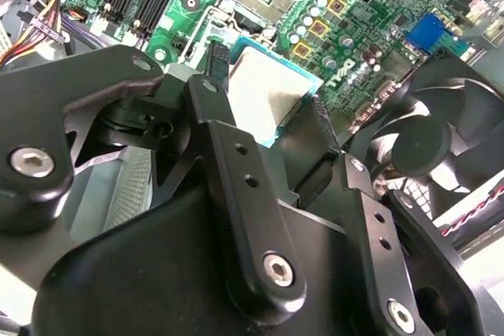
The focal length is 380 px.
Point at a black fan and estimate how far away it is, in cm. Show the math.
Position in the image: (444, 135)
Opposite edges: (401, 181), (490, 88)
Apparent size = √((490 - 401)² + (181 - 88)²) = 129 px
True size ≈ 6.7 cm
Depth = focal length × true size / apparent size = 380 × 6.7 / 129 = 19.7 cm
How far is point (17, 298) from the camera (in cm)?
6.2
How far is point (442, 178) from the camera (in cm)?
19.4
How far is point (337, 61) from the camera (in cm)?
27.9
